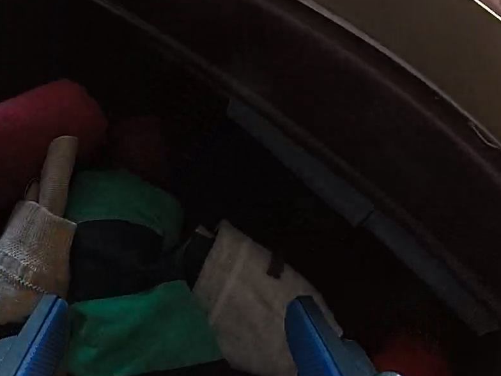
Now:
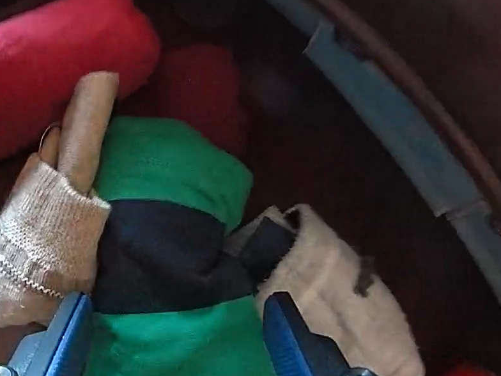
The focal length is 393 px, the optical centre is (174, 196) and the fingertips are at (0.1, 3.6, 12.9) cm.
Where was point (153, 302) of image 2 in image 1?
[112, 289]
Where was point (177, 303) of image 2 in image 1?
[130, 288]
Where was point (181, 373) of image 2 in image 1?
[136, 340]
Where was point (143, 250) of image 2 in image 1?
[102, 254]
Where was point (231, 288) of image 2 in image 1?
[169, 275]
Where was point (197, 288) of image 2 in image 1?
[144, 277]
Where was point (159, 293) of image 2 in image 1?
[116, 283]
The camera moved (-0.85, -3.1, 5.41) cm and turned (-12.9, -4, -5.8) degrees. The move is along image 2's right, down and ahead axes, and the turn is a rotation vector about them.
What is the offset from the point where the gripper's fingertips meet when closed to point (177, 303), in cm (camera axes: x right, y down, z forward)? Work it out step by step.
In image 1: (130, 288)
Lens distortion: small
With the camera's turn undone = (130, 288) rotated by (12.9, 4, 5.8) degrees = (154, 194)
Parallax in y = 194 − 303 = -109 px
Pixels from centre = 194 − 196 = -2 px
Depth = (focal length × move down − pixels from centre × move ahead) / parallax = (393 × (-3.1) − (-2) × 5.41) / (-109) = (-1218.3 − (-10.82)) / (-109) = -1207.48 / (-109) = 11.1 cm
Right of the camera = (x − centre x) × depth / focal length = (177 − 174) × 11.1 / 393 = 0.1 cm
Down from the camera = (y − centre y) × depth / focal length = (303 − 196) × 11.1 / 393 = 3.0 cm
Offset = (right, down, depth) − fingertips = (0.1, 3.0, 11.1) − (0.1, 3.6, 12.9) = (0.0, -0.6, -1.8) cm
Would closing now pinch that exact spot? maybe
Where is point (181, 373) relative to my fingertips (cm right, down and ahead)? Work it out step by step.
In image 1: (136, 340)
Lens distortion: large, but it mostly cancels out here
With the camera's turn undone = (136, 340) rotated by (12.9, 4, 5.8) degrees = (156, 243)
Parallax in y = 243 − 373 = -130 px
Pixels from centre = 243 − 196 = 47 px
Depth = (focal length × move down − pixels from centre × move ahead) / parallax = (393 × (-3.1) − 47 × 5.41) / (-130) = (-1218.3 − 254.27) / (-130) = -1472.57 / (-130) = 11.3 cm
Right of the camera ≈ 0.2 cm
Down from the camera ≈ 5.5 cm
Offset = (right, down, depth) − fingertips = (0.2, 5.5, 11.3) − (0.1, 3.6, 12.9) = (0.1, 1.9, -1.6) cm
Would closing now pinch that exact spot? maybe
